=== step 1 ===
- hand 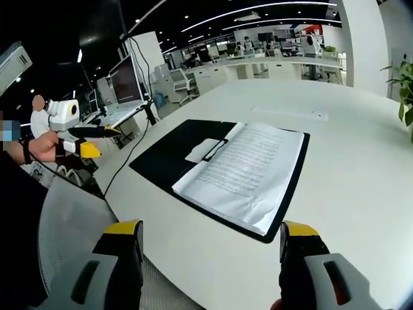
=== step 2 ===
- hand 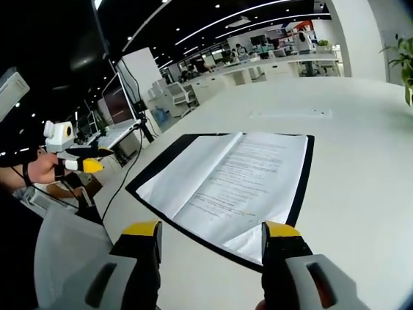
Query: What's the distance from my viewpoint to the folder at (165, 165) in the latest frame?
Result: 48.0 cm
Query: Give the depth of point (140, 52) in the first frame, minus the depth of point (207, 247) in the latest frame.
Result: 333.6 cm
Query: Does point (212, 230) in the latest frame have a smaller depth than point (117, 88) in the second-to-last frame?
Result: yes
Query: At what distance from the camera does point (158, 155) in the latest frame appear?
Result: 57.1 cm
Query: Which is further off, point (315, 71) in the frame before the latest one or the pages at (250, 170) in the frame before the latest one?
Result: point (315, 71) in the frame before the latest one
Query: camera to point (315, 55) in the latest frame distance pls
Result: 191.6 cm
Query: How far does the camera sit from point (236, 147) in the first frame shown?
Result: 37.6 cm
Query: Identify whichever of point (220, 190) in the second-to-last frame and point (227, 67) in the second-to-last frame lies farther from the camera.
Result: point (227, 67) in the second-to-last frame
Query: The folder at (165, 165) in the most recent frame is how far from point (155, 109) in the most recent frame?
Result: 409.1 cm
